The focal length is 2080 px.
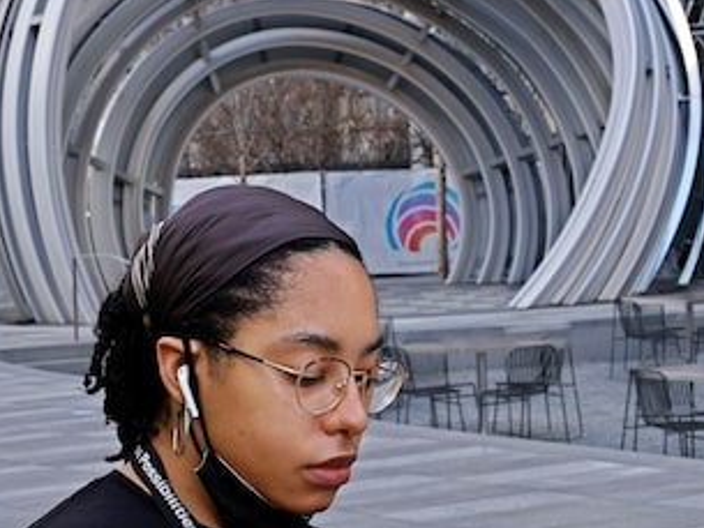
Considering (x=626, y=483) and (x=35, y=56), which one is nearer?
(x=626, y=483)

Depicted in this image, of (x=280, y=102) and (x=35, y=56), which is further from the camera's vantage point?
(x=280, y=102)

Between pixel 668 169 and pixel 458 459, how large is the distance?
15.8 meters

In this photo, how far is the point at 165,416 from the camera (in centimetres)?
275

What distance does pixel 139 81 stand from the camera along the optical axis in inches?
1390

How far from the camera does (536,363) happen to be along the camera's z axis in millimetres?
16580

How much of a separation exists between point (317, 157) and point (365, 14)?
2769 centimetres

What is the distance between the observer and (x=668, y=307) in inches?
973

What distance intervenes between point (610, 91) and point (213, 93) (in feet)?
27.7

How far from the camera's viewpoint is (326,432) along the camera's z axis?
2.59m

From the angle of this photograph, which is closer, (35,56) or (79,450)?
(79,450)

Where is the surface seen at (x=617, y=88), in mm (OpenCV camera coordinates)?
(3662, -2417, 29062)

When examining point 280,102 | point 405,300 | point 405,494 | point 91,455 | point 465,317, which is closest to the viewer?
point 405,494

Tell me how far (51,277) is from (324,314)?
25.7m

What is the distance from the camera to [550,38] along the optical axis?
34.3 meters

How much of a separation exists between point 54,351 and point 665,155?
9354 mm

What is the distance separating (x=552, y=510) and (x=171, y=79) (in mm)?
26349

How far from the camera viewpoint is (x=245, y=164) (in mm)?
58717

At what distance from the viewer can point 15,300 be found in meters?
29.3

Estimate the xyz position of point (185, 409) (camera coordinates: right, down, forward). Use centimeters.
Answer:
(-21, 19, 267)

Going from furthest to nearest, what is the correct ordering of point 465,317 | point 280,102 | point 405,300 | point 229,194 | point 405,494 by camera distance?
point 280,102 > point 405,300 > point 465,317 > point 405,494 > point 229,194

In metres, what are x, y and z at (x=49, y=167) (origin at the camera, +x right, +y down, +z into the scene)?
(-4.01, -1.28, 27.59)

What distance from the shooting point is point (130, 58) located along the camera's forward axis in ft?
114
